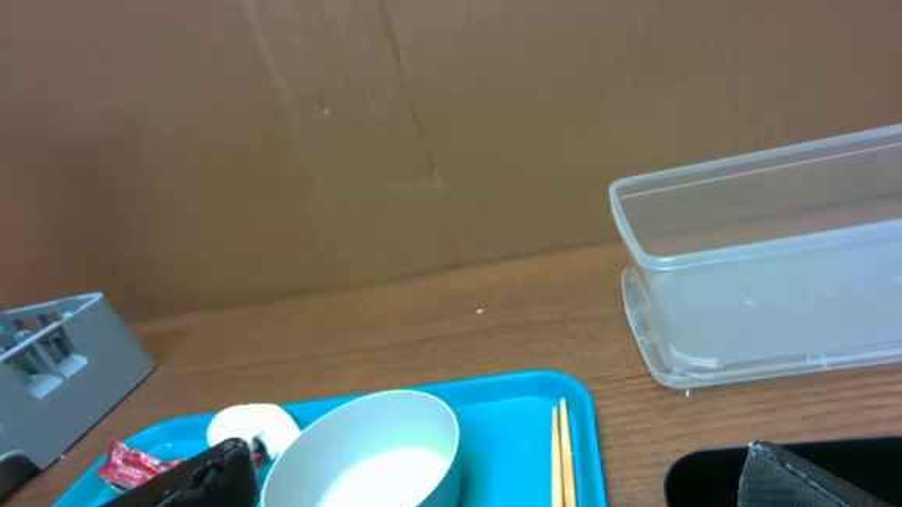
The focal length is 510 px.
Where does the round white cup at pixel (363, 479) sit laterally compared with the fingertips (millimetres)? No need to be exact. Left 92 mm.
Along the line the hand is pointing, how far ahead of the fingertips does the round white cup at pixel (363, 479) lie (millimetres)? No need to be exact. 187 mm.
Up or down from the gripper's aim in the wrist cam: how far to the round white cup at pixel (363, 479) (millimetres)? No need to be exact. Down 197 mm.
